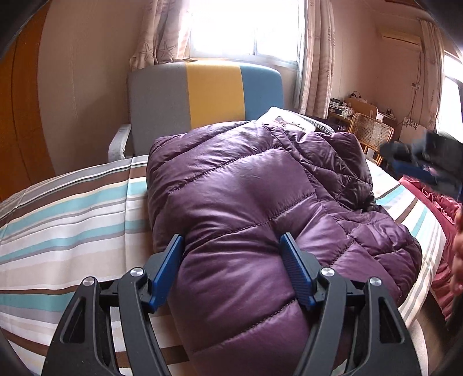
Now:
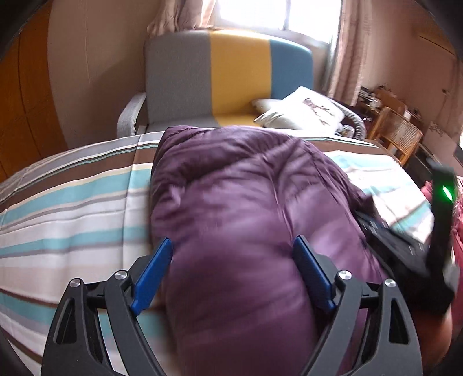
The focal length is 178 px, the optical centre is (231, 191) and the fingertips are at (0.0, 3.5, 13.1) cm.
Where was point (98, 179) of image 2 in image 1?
[99, 191]
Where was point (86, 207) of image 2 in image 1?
[90, 212]
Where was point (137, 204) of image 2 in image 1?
[136, 206]
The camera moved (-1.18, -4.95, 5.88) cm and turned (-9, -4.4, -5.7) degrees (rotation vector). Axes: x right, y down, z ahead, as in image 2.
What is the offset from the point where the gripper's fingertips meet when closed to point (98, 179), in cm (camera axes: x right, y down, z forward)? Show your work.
Match in image 1: (99, 191)
Lens distortion: significant, but it mostly cancels in the depth
Corrected for the turn = (99, 191) rotated by (9, 4.4, 5.7) degrees = (119, 151)
Disparity in y = 151 − 179 = -28 px
Pixels from centre = 151 − 191 = -40 px
Depth = (focal length × move down − pixels from centre × move ahead) / disparity = (178 × (-4.95) − (-40) × 5.88) / (-28) = (-881.1 − (-235.2)) / (-28) = -645.9 / (-28) = 23.1 cm
Right of the camera ≈ -22.0 cm
Down from the camera ≈ -2.1 cm
From the fingertips = (right, down, depth) − fingertips = (-22.0, -2.1, 23.1) − (0.0, 3.5, 13.1) = (-22.0, -5.6, 10.0) cm
Between the fingers? no
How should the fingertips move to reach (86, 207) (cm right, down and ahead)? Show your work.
Match in image 1: (90, 212)
Lens distortion: too large to triangulate
Estimated depth ≈ 19.1 cm
Right of the camera ≈ -21.0 cm
Down from the camera ≈ 2.3 cm
From the fingertips = (right, down, depth) − fingertips = (-21.0, 2.3, 19.1) − (0.0, 3.5, 13.1) = (-21.0, -1.2, 6.0) cm
Between the fingers? no
